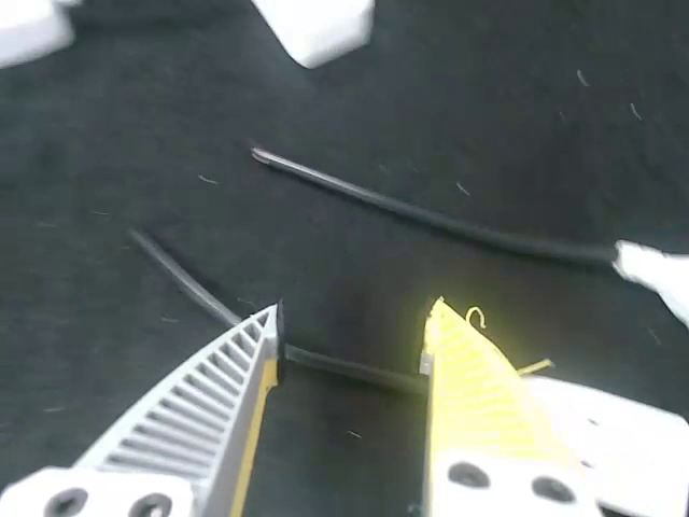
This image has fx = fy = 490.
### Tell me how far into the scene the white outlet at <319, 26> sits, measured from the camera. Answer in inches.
6.8 in

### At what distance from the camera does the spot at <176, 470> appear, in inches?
3.0 in

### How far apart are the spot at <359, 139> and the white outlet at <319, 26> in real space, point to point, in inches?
1.6 in

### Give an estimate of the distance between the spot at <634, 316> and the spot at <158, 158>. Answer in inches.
6.9 in

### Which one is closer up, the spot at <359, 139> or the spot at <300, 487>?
the spot at <300, 487>

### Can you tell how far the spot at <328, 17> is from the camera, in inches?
6.8 in

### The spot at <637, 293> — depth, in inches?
6.8 in

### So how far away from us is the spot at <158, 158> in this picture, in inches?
6.9 in

